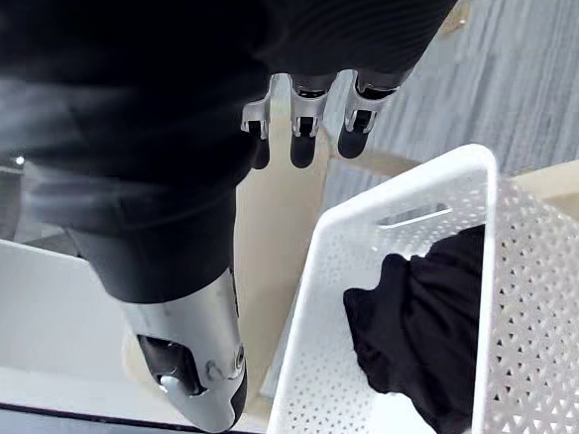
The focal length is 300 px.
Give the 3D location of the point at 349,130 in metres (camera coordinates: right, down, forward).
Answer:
(0.034, -0.049, 0.177)

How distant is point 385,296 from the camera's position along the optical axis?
389 millimetres

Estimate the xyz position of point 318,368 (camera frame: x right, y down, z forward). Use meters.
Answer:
(0.037, 0.195, 0.380)

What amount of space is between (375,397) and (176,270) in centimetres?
42.4

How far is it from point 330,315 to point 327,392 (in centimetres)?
9.6

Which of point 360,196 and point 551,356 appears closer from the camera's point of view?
point 551,356

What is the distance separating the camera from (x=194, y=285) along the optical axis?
63mm

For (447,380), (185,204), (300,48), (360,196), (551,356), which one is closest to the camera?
(185,204)

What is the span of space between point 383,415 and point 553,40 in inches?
39.15

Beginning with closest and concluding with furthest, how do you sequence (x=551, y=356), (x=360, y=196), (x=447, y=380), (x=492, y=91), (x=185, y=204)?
1. (x=185, y=204)
2. (x=551, y=356)
3. (x=447, y=380)
4. (x=360, y=196)
5. (x=492, y=91)

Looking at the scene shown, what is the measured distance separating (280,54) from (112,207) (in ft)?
0.17

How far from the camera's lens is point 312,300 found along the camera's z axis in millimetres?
400

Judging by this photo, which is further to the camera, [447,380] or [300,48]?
[447,380]

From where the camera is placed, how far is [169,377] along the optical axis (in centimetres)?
6.9

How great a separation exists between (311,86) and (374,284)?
34.3cm

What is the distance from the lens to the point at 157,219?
53mm

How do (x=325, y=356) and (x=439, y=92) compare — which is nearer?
(x=325, y=356)

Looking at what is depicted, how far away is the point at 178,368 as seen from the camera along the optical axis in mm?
69

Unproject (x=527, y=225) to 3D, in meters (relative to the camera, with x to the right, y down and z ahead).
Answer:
(0.162, 0.006, 0.214)

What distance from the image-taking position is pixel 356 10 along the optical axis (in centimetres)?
7.3

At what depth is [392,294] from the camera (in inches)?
14.96

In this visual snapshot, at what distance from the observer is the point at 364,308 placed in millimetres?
404

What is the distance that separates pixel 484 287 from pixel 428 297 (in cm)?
15.8
